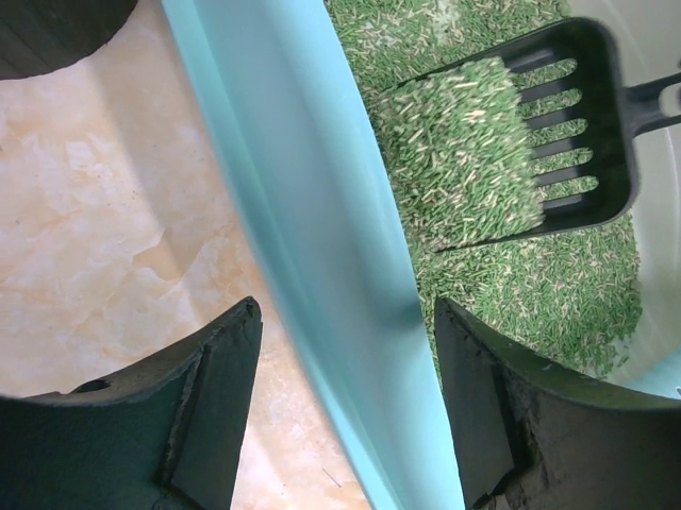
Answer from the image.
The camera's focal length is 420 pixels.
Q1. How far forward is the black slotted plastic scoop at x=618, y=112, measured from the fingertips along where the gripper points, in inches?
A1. Approx. 3.7 in.

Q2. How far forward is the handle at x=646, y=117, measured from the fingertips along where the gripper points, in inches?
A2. Approx. 3.6 in.

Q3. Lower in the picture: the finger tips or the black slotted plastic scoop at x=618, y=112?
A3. The finger tips.

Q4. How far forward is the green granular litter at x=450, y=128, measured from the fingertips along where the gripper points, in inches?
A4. Approx. 4.2 in.

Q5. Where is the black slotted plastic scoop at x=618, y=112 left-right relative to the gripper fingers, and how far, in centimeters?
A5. 12.5 cm to the right.

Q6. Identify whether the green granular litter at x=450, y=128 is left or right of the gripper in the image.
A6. Right.

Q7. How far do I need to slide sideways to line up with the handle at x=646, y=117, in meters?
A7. 0.138 m to the right.

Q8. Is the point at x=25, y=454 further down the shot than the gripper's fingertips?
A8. Yes.

